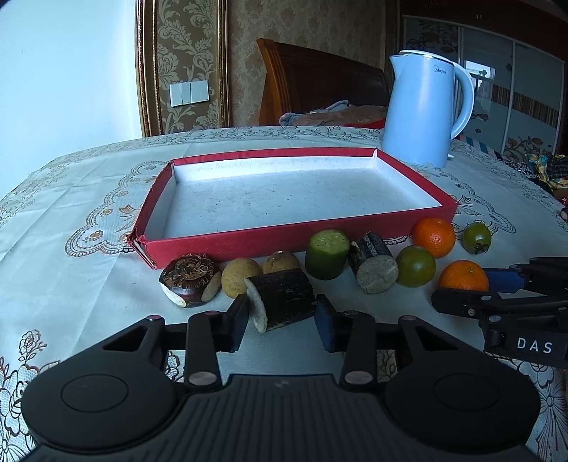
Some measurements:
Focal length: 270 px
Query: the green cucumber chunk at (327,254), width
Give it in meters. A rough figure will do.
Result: 0.03
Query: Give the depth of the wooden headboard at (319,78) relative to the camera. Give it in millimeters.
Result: 1392
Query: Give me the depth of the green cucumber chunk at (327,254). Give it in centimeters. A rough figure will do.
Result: 19
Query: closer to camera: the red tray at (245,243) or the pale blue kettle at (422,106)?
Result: red tray
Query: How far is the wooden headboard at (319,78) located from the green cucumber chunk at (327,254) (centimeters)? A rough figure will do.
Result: 155
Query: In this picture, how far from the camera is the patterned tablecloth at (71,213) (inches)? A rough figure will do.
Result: 11
